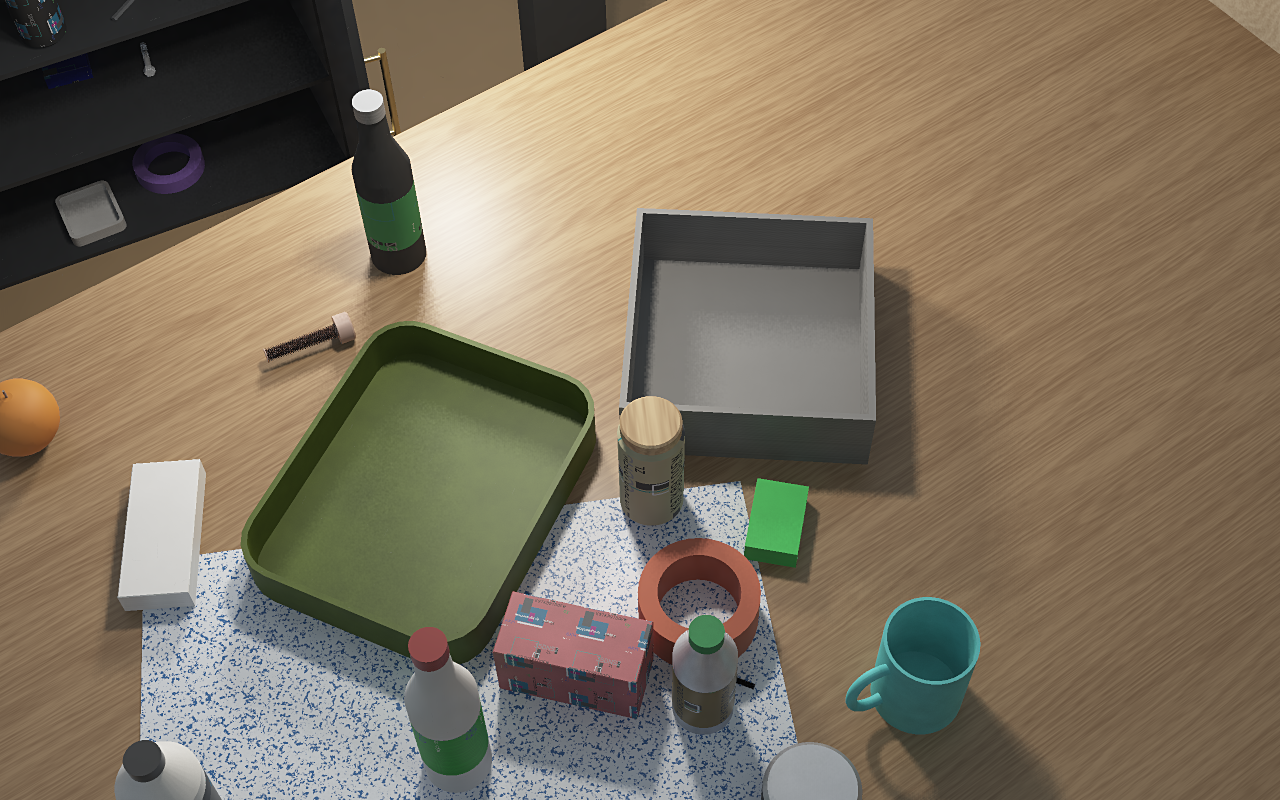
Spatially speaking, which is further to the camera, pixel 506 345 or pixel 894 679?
pixel 506 345

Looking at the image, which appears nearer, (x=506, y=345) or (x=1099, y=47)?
(x=506, y=345)

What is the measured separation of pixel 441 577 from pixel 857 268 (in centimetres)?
55.8

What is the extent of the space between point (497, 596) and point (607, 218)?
1.637ft

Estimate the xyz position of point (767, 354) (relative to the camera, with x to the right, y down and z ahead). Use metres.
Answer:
(0.131, -0.047, 1.704)

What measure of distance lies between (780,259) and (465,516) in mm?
443

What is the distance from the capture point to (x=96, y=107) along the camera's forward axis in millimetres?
2594

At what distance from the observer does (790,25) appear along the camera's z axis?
198.1 cm

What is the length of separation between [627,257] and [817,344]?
0.230 m

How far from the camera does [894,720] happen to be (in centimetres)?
146.5

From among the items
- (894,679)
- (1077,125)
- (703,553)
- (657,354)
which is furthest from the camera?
(1077,125)

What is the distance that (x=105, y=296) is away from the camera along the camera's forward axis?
5.775ft

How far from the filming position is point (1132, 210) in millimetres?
1812

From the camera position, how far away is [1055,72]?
193.2 cm

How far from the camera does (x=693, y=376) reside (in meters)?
1.690

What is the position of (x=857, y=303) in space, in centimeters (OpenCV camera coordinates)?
(22.8, -10.1, 174.0)

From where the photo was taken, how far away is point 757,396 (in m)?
1.675
